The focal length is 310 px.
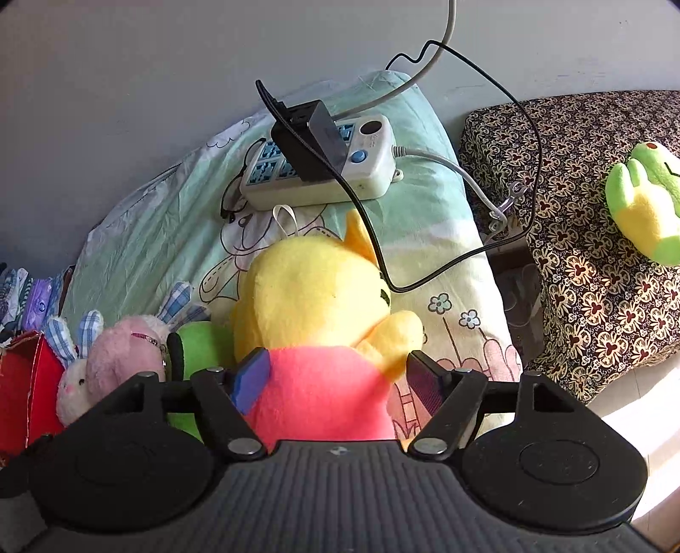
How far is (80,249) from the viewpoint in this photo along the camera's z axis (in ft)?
2.297

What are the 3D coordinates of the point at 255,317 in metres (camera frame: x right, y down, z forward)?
(-0.048, 0.023, 0.174)

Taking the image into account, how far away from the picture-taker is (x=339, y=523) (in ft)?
0.120

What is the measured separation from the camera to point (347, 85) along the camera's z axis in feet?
1.373

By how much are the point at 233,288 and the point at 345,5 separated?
0.415 meters

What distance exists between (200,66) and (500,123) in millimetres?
507

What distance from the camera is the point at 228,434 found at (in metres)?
0.058

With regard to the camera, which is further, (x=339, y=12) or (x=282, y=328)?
(x=339, y=12)

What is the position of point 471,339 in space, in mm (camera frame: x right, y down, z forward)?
(92, 44, 206)

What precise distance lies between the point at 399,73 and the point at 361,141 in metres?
0.223

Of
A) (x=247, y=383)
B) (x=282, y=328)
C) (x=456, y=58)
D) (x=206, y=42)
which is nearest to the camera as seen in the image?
(x=247, y=383)

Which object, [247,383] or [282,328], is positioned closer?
[247,383]

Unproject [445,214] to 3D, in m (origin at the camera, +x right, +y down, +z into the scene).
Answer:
(0.092, -0.054, 0.262)

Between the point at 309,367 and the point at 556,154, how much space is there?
493 mm

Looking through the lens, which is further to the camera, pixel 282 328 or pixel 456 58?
pixel 456 58

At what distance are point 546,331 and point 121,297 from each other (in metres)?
0.636

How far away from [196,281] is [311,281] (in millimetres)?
222

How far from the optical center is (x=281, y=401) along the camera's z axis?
12.8 centimetres

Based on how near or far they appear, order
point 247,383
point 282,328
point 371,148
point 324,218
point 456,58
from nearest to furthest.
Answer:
point 247,383
point 282,328
point 371,148
point 324,218
point 456,58

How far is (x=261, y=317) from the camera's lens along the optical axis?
172 millimetres

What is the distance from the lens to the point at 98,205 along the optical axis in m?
0.583

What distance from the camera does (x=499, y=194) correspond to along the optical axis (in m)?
0.424

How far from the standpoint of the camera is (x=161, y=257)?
1.321ft
